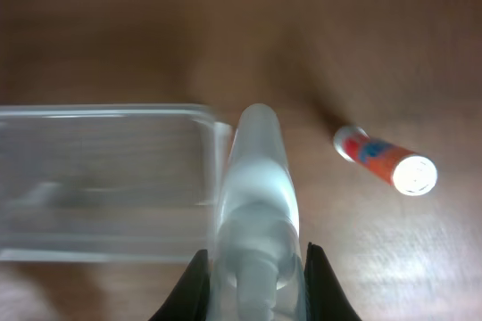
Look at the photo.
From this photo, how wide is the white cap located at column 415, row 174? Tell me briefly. It's about 2.8cm across.
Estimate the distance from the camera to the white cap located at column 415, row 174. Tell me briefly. Close to 19.3cm.
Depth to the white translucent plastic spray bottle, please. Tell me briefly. Roughly 8.3cm from the viewpoint.
